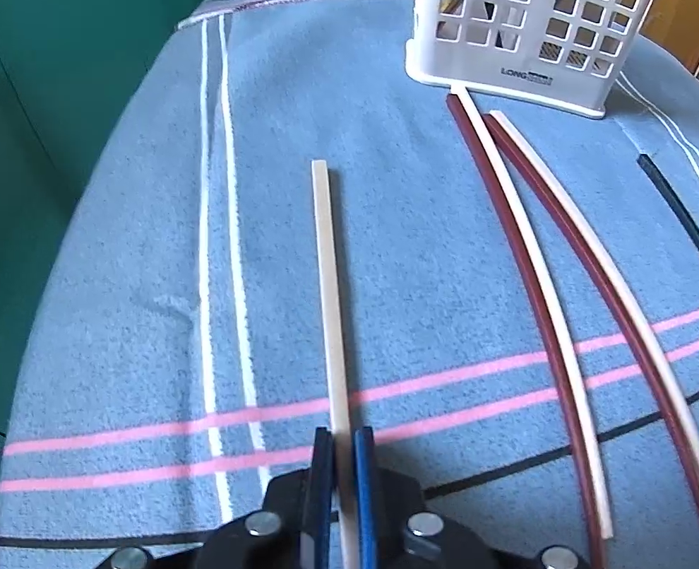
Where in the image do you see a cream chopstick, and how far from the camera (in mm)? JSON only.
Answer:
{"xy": [329, 277], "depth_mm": 158}

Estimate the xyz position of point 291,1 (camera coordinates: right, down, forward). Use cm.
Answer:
(-4.7, -24.0, 30.7)

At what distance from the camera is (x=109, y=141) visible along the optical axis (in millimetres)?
212

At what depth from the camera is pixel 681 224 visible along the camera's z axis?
0.631 feet

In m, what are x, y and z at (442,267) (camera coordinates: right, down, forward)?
(0.035, -0.007, 0.164)

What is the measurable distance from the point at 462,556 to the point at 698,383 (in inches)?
5.95

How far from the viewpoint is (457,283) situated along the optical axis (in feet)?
0.526

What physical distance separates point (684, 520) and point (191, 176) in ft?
0.835

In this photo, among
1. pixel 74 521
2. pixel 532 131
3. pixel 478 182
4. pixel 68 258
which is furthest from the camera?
pixel 532 131

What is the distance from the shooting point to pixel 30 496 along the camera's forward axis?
10.7 cm

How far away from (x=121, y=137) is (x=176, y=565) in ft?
0.733

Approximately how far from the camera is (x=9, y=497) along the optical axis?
0.105 m

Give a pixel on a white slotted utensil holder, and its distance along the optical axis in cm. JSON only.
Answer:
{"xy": [539, 1], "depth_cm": 18.4}

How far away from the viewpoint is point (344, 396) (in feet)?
0.437

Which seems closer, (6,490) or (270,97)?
(6,490)

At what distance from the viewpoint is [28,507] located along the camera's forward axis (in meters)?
0.104

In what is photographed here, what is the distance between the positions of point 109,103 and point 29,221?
0.294 m

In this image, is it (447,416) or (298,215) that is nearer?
(447,416)

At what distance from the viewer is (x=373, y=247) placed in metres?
0.168
